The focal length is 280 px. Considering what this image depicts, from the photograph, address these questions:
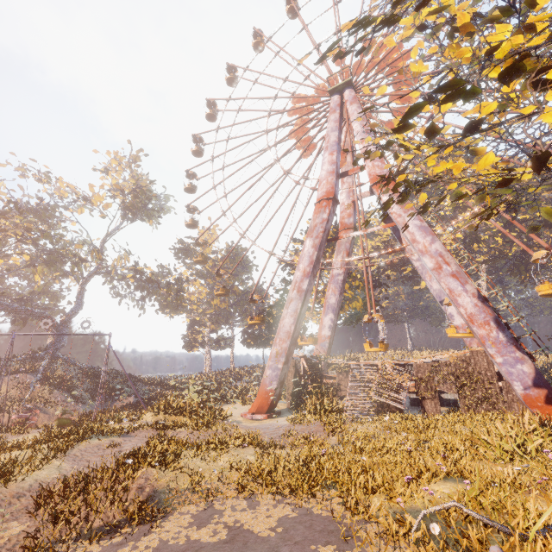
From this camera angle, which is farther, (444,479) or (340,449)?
(340,449)

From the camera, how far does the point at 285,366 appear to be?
19109mm

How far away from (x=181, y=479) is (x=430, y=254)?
16.1 meters

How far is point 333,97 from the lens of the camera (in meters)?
25.4

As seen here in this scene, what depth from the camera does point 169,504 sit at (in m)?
7.71

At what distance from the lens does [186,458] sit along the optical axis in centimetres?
973

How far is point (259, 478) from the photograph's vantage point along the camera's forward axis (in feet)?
29.1

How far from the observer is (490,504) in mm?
5930

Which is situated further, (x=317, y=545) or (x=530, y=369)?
(x=530, y=369)

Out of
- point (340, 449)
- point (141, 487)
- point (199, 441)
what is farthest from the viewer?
point (340, 449)

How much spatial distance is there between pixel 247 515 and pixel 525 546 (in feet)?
19.1

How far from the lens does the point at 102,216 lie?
3834 centimetres

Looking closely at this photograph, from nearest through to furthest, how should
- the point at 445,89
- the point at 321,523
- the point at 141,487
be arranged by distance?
the point at 445,89 < the point at 321,523 < the point at 141,487

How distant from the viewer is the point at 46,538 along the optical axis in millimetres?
6227

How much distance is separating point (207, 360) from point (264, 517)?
52107 mm

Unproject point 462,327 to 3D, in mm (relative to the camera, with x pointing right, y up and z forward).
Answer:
(13891, -3818, 20531)

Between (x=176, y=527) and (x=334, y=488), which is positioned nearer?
(x=176, y=527)

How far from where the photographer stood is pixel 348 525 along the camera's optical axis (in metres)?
6.48

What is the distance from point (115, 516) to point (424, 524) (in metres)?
7.36

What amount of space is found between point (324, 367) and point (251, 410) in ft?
30.4

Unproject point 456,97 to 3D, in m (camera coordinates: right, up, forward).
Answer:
(3.57, 3.54, 5.46)

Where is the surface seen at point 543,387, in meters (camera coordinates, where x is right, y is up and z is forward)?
(11.70, -4.88, 12.06)

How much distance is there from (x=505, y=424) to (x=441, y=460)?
5.66 meters
